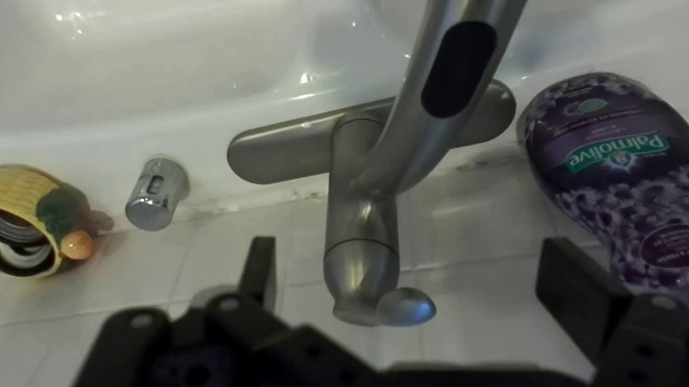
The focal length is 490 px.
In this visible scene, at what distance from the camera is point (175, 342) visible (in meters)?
0.107

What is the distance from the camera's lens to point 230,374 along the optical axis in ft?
0.377

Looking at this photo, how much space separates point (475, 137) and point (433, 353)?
0.642 ft

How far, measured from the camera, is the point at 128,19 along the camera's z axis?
0.582 metres

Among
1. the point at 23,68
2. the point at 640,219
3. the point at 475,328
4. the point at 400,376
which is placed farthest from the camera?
the point at 23,68

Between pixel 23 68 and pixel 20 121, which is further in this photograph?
pixel 23 68

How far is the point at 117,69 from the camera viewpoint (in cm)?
53.5

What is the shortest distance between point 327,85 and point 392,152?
0.189m

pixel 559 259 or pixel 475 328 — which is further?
pixel 475 328

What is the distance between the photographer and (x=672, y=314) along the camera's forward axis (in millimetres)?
115

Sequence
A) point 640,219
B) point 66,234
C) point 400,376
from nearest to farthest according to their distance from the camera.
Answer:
point 400,376 < point 640,219 < point 66,234

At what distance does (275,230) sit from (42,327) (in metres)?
0.239

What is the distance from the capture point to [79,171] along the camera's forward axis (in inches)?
19.10

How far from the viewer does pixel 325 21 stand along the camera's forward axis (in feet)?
1.307

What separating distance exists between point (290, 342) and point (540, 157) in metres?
0.321

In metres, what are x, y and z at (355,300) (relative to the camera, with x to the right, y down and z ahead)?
(0.006, 0.066, 0.302)

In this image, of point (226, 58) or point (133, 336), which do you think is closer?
point (133, 336)

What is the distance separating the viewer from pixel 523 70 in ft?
1.328

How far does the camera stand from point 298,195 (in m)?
0.493

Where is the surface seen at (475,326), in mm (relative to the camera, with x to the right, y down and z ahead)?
(90, 91, 344)

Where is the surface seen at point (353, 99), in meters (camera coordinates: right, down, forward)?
(0.007, -0.081, 0.425)

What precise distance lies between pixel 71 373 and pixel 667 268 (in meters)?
0.433

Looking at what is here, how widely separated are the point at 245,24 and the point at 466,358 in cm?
40.8
